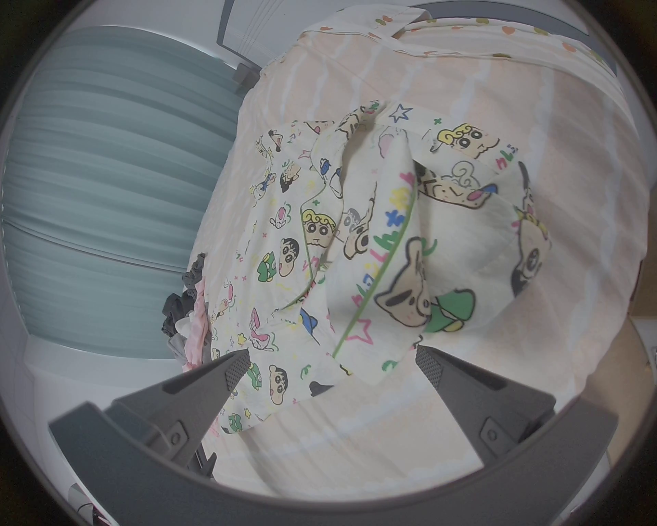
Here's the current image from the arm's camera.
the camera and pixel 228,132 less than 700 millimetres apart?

nope

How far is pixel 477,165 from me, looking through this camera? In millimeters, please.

96 millimetres

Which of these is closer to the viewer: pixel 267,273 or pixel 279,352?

pixel 279,352

